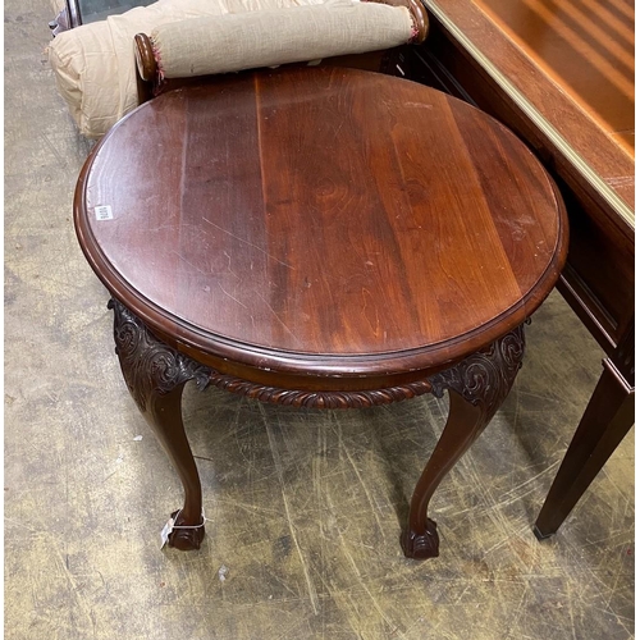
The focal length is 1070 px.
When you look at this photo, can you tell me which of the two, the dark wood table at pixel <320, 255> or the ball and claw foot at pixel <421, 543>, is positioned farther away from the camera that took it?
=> the ball and claw foot
